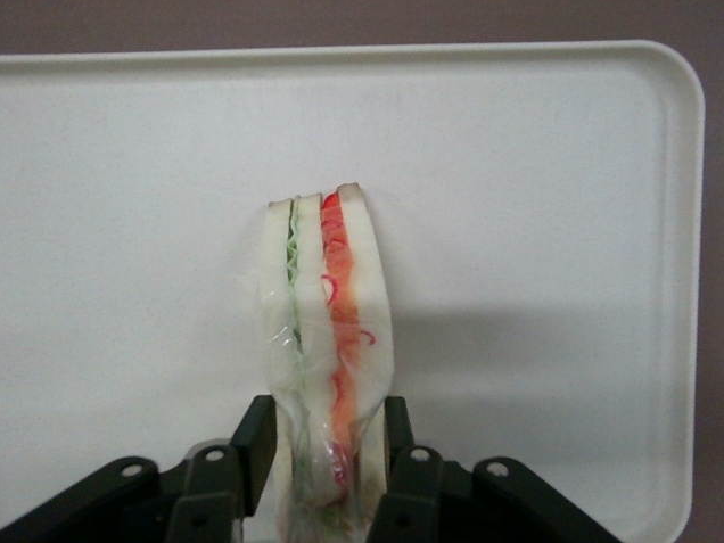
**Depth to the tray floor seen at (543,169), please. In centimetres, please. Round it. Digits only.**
22

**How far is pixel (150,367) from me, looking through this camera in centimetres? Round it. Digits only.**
22

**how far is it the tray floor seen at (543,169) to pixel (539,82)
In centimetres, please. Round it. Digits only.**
4

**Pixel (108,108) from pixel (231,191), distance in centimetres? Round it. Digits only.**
7

